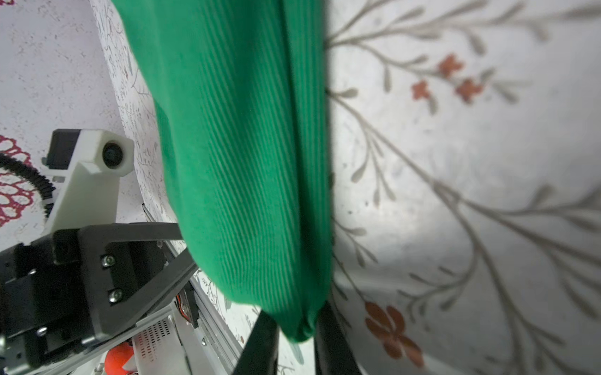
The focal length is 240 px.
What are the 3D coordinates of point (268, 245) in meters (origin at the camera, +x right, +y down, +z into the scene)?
(-0.011, 0.018, 0.080)

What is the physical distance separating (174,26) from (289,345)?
0.477 ft

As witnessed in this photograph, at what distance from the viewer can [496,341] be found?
0.052m

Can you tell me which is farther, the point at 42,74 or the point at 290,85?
the point at 42,74

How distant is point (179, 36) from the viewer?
0.218 ft

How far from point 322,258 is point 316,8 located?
7.0 centimetres

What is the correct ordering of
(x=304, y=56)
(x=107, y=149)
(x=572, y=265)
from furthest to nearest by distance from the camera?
(x=107, y=149) → (x=304, y=56) → (x=572, y=265)

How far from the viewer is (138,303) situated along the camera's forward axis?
0.520ft

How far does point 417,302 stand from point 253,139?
0.062 m

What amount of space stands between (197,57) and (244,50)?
0.046 ft

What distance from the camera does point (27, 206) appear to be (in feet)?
1.635

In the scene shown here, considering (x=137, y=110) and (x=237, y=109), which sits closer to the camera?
(x=237, y=109)

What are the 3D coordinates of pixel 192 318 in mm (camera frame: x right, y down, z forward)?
(-154, 173, 341)

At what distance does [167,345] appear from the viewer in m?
0.701

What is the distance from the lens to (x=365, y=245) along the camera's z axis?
73 mm

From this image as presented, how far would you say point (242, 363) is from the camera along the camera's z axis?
6.4cm

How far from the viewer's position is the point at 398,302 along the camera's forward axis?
0.069m

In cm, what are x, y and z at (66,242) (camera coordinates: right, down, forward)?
(-14.5, 3.2, 14.6)

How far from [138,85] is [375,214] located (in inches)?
12.91

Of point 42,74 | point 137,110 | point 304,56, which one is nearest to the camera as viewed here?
point 304,56

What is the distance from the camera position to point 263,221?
0.079 m

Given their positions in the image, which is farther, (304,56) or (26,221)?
(26,221)

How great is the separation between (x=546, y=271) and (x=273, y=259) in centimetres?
6.5
